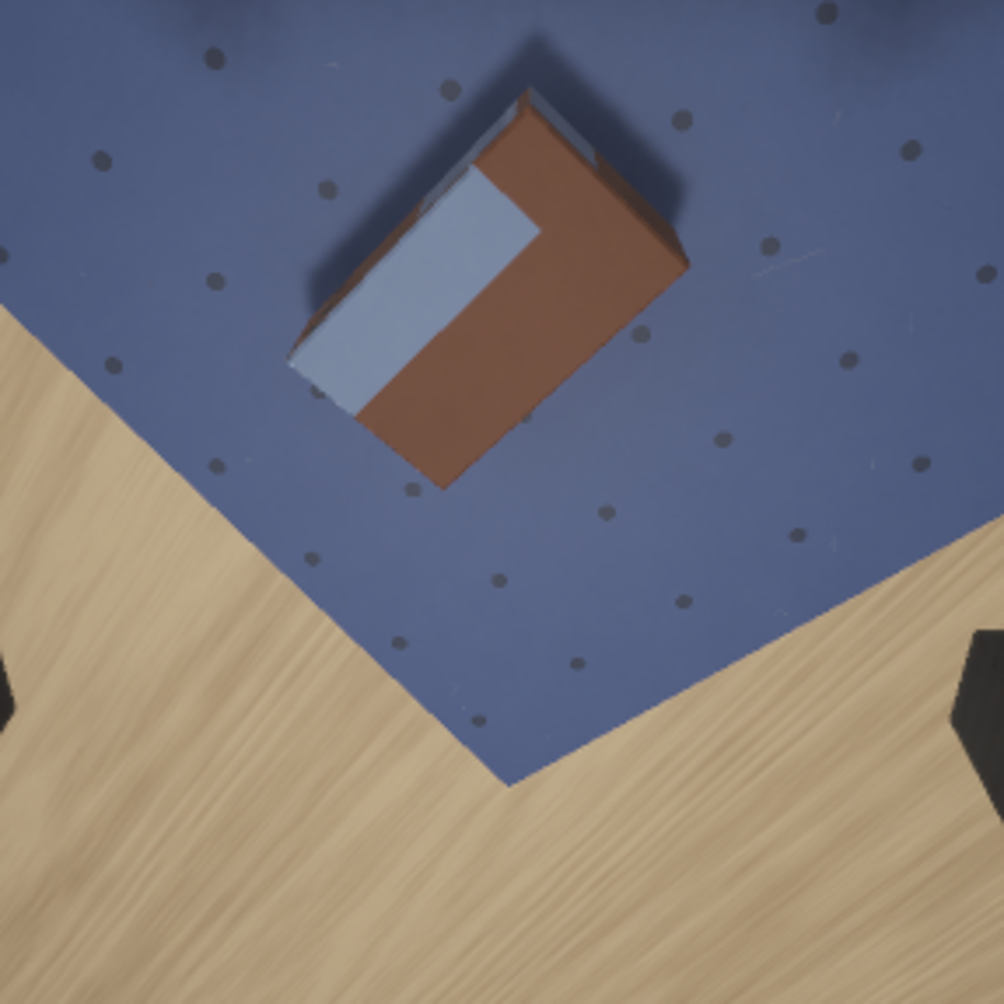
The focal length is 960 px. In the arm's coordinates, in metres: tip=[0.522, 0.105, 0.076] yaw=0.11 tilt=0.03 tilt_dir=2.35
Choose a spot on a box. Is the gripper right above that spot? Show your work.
Box: at (491, 292)
Where the gripper would land: (510, 328)
Offset right in the image ≈ -0.003 m
Offset up in the image ≈ 0.007 m
Image right, in the arm's axes = (cos(yaw), sin(yaw)) = (cos(0.11), sin(0.11)) = (0.994, 0.110)
Image up, in the arm's axes = (-sin(yaw), cos(yaw)) = (-0.110, 0.994)
Move = offset right · image right + offset up · image up = -0.003 · (0.994, 0.110) + 0.007 · (-0.110, 0.994) = (-0.004, 0.007) m
New position = tip + move = (0.522, 0.105) + (-0.004, 0.007) = (0.518, 0.112) m
Length of the move = √((-0.004)² + 0.007²) = 0.008 m
Lined up (within 0.02 m)? 0.008 < 0.02, so yes
